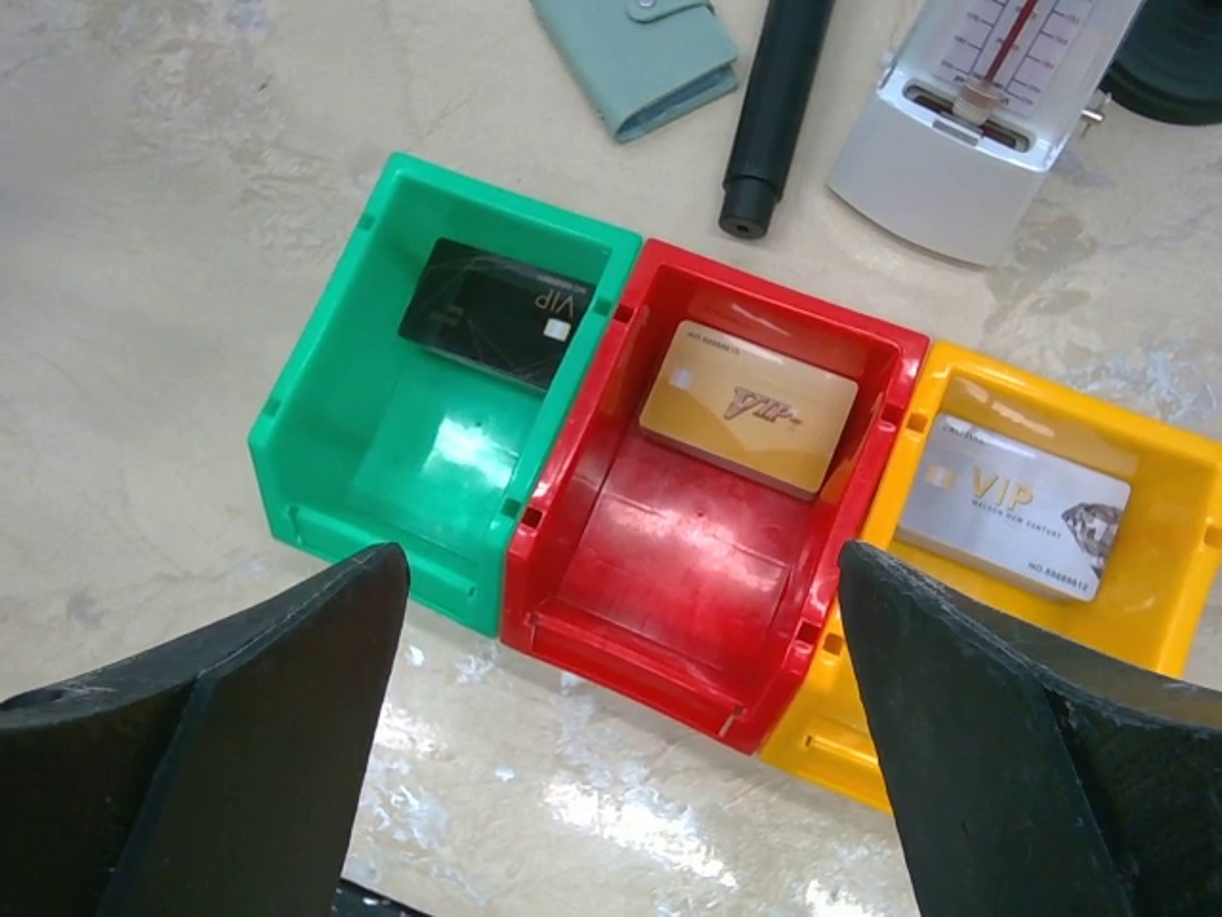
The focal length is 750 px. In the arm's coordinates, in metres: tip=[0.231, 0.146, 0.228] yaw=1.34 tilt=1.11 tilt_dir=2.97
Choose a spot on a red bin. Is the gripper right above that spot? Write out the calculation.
Red bin: at (669, 577)
Going straight down, the gripper lands at: (676, 611)
Offset right in the picture ≈ -0.003 m
Offset up in the picture ≈ 0.016 m
Picture right, in the arm's axes = (cos(yaw), sin(yaw)) = (cos(1.34), sin(1.34)) = (0.229, 0.973)
Picture up, in the arm's axes = (-sin(yaw), cos(yaw)) = (-0.973, 0.229)
Move = offset right · picture right + offset up · picture up = -0.003 · (0.229, 0.973) + 0.016 · (-0.973, 0.229) = (-0.016, 0.001) m
New position = tip + move = (0.231, 0.146) + (-0.016, 0.001) = (0.215, 0.147) m
Length of the move = √((-0.016)² + 0.001²) = 0.016 m
Lined up (within 0.02 m)? 0.016 < 0.02, so yes
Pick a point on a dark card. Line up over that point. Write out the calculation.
Dark card: at (489, 310)
Going straight down, the gripper lands at: (676, 611)
Offset right in the picture ≈ -0.084 m
Offset up in the picture ≈ 0.140 m
Picture right, in the arm's axes = (cos(yaw), sin(yaw)) = (cos(1.34), sin(1.34)) = (0.229, 0.973)
Picture up, in the arm's axes = (-sin(yaw), cos(yaw)) = (-0.973, 0.229)
Move = offset right · picture right + offset up · picture up = -0.084 · (0.229, 0.973) + 0.140 · (-0.973, 0.229) = (-0.155, -0.050) m
New position = tip + move = (0.231, 0.146) + (-0.155, -0.050) = (0.076, 0.096) m
Length of the move = √((-0.155)² + (-0.050)²) = 0.163 m
Already lined up (within 0.02 m)? 0.163 ≥ 0.02, so no
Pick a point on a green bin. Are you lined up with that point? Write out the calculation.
Green bin: at (384, 440)
Going straight down, the gripper lands at: (676, 611)
Offset right in the picture ≈ -0.148 m
Offset up in the picture ≈ 0.087 m
Picture right, in the arm's axes = (cos(yaw), sin(yaw)) = (cos(1.34), sin(1.34)) = (0.229, 0.973)
Picture up, in the arm's axes = (-sin(yaw), cos(yaw)) = (-0.973, 0.229)
Move = offset right · picture right + offset up · picture up = -0.148 · (0.229, 0.973) + 0.087 · (-0.973, 0.229) = (-0.119, -0.124) m
New position = tip + move = (0.231, 0.146) + (-0.119, -0.124) = (0.112, 0.022) m
Length of the move = √((-0.119)² + (-0.124)²) = 0.172 m
Lined up (within 0.02 m)? 0.172 ≥ 0.02, so no
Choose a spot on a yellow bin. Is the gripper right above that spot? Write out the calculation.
Yellow bin: at (1142, 616)
Going straight down, the gripper lands at: (676, 611)
Offset right in the picture ≈ 0.180 m
Offset up in the picture ≈ -0.006 m
Picture right, in the arm's axes = (cos(yaw), sin(yaw)) = (cos(1.34), sin(1.34)) = (0.229, 0.973)
Picture up, in the arm's axes = (-sin(yaw), cos(yaw)) = (-0.973, 0.229)
Move = offset right · picture right + offset up · picture up = 0.180 · (0.229, 0.973) + (-0.006) · (-0.973, 0.229) = (0.047, 0.174) m
New position = tip + move = (0.231, 0.146) + (0.047, 0.174) = (0.278, 0.320) m
Length of the move = √(0.047² + 0.174²) = 0.180 m
Lined up (within 0.02 m)? 0.180 ≥ 0.02, so no
